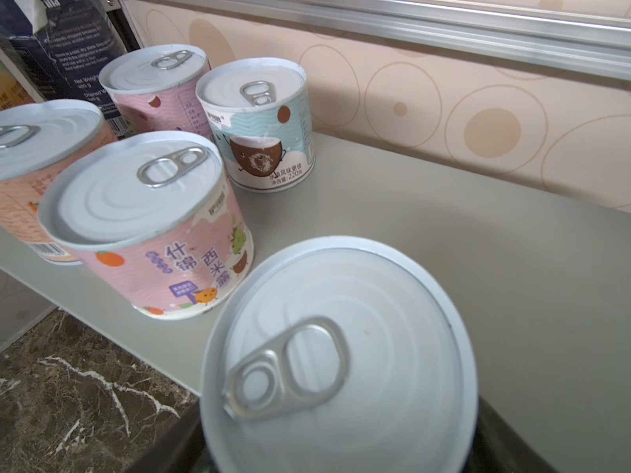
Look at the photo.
<question>Depth-wise, which is further back, the pink can near x=140, y=209 or the marble near x=67, y=406? Tell me briefly.</question>
<answer>I think the marble.</answer>
<question>Looking at this photo, what's the depth of the teal-waved can near x=251, y=92? A rough figure will do. Tell me briefly.</question>
<answer>It's about 17 centimetres away.</answer>
<question>Is the teal-waved can near x=251, y=92 more than 10 centimetres in width? Return a boolean.</question>
<answer>False</answer>
